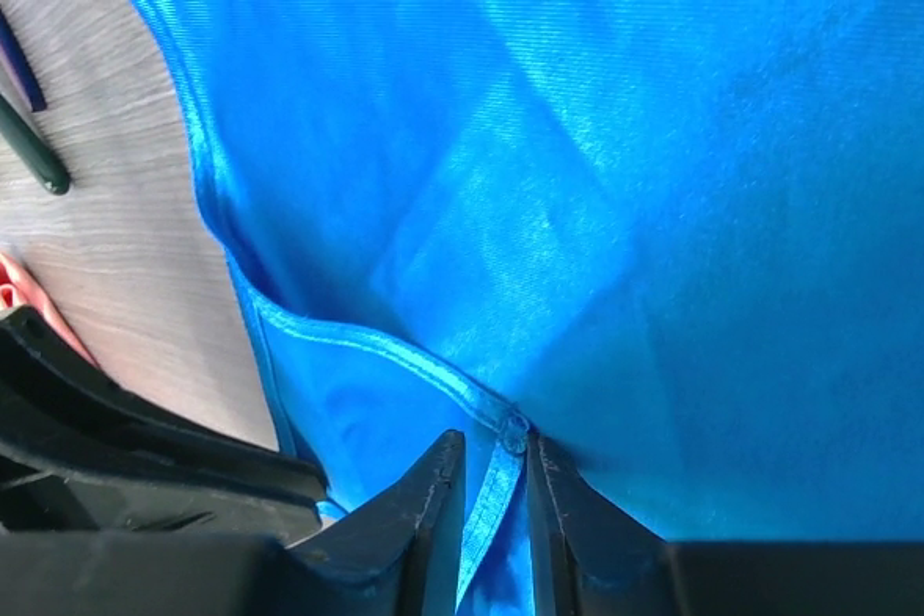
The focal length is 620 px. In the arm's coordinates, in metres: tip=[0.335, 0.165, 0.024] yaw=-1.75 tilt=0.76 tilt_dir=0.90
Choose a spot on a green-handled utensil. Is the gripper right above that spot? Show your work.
Green-handled utensil: pixel (29, 148)
Where the gripper would land: (505, 440)
Offset right in the image: about -0.282 m
Offset up in the image: about 0.036 m
Image right, in the arm's axes = (cos(yaw), sin(yaw)) = (cos(-1.75), sin(-1.75)) = (-0.178, -0.984)
Image up, in the arm's axes = (-sin(yaw), cos(yaw)) = (0.984, -0.178)
Move = offset right * image right + offset up * image up = -0.282 * (-0.178, -0.984) + 0.036 * (0.984, -0.178) = (0.086, 0.271) m
Target = tip + move = (0.335, 0.165) + (0.086, 0.271) = (0.421, 0.436) m
Distance to move = sqrt(0.086^2 + 0.271^2) = 0.284 m
Lined up (within 0.02 m)? 0.284 >= 0.02, so no
